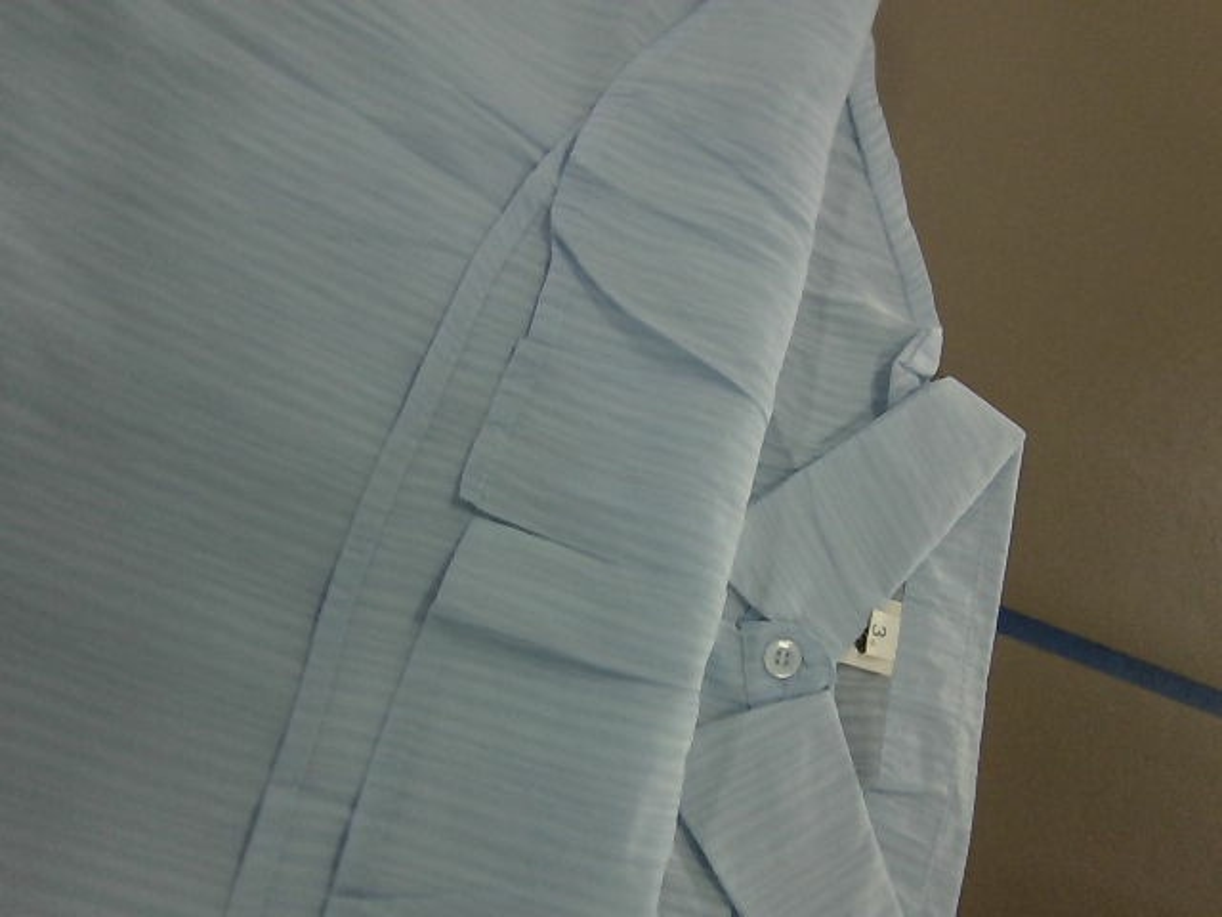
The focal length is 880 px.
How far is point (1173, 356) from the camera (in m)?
0.372
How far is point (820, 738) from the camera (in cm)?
27.7
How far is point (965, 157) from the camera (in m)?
0.354
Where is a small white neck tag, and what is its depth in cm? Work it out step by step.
Position in the image: (871, 654)
Opposite edges: (865, 670), (885, 604)
Size in the image = √((885 - 865)² + (670 - 604)²) = 69 px
True size ≈ 2.3 cm
Depth = focal length × true size / size in the image = 880 × 2.3 / 69 = 29.3 cm
